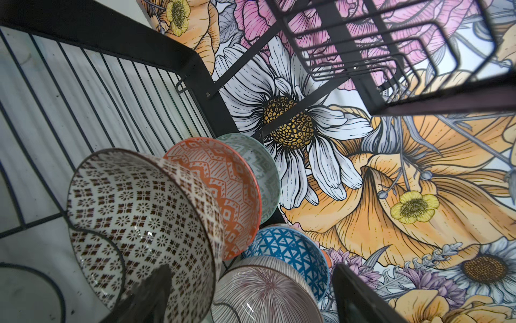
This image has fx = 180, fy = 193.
[request] When the tiled bowl located at <140, 218> is moved to the pink-striped bowl located at <265, 291>, does it go right or left in the photo? Answer in JSON.
[reply] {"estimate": "right"}
[request] For the tiled bowl located at <140, 218>, the stationary target, which direction must the orange-white bowl located at <221, 190> be moved horizontally in the image? Answer in JSON.
[reply] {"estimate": "left"}
[request] Assuming the orange-white bowl located at <221, 190> stays put, should the pink-striped bowl located at <265, 291> be carried down or up in the picture to reach it? Answer in JSON.
[reply] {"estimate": "up"}
[request] can you tell me if the tiled bowl located at <140, 218> is down or up from the pink-striped bowl located at <265, 291> in the picture? Answer in JSON.
[reply] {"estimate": "up"}
